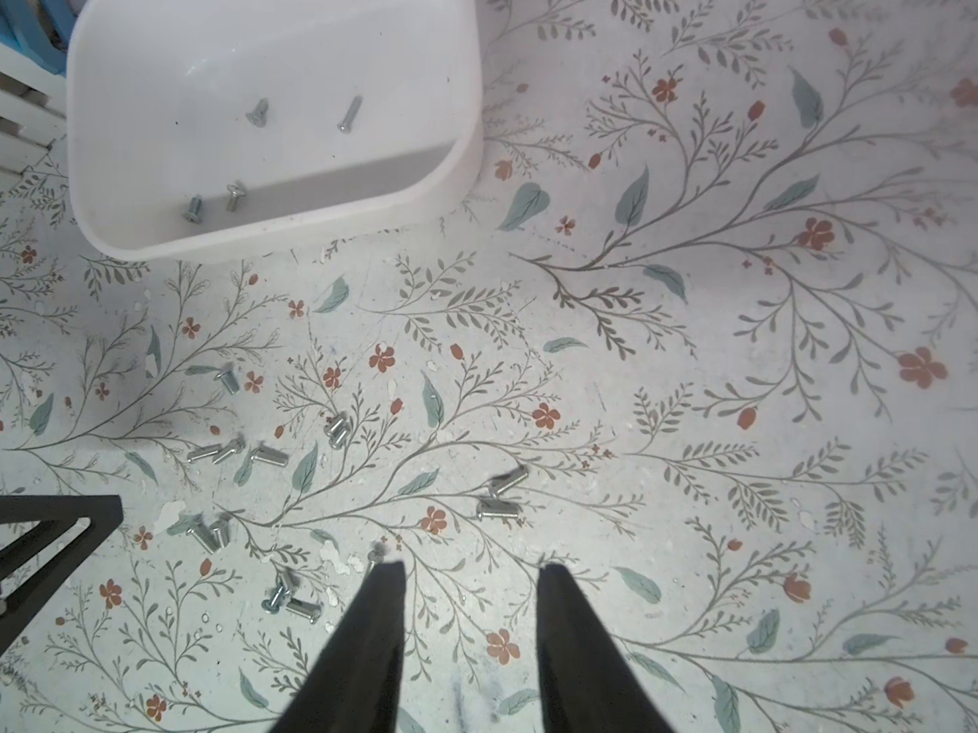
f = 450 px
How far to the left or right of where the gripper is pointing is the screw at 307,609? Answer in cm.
10.3 left
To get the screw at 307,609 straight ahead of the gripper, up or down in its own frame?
down
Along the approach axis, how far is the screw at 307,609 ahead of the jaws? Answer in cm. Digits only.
11.7
